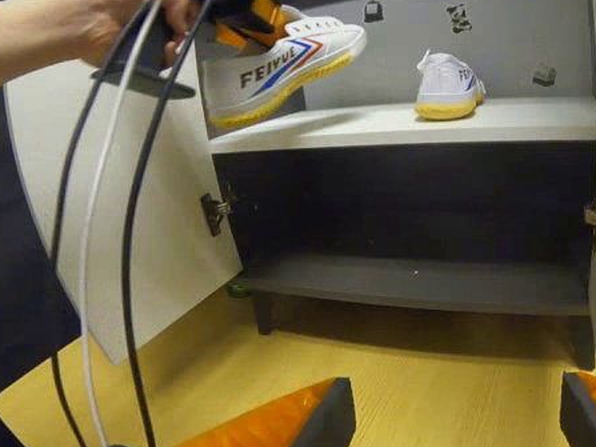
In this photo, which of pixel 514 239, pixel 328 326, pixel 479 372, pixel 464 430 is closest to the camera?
pixel 464 430

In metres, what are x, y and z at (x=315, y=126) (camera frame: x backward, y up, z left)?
(-0.514, 0.134, -0.017)

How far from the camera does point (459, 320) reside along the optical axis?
0.582 meters

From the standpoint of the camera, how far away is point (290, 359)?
594 millimetres

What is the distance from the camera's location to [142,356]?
65.8cm

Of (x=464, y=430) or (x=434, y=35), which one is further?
(x=434, y=35)

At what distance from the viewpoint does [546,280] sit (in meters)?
0.420

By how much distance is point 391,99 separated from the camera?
66.1 cm

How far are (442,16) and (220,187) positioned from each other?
434 mm

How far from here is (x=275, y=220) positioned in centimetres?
69.9

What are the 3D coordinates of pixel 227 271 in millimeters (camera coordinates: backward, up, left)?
(-591, -75, 102)

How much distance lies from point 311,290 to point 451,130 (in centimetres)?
28.7

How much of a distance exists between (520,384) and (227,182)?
0.482 meters

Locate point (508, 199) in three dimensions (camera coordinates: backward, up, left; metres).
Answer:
(-0.628, 0.043, -0.338)

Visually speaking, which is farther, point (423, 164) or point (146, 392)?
point (423, 164)

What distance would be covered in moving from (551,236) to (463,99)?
274 mm

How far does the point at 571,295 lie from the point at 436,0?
0.521 m

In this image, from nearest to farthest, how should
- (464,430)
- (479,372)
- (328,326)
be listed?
(464,430), (479,372), (328,326)

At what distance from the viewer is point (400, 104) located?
1.994 feet

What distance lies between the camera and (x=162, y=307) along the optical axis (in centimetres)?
49.7

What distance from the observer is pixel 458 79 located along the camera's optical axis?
38.7 cm

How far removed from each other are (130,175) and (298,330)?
0.370 m

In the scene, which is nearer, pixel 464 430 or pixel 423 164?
pixel 464 430
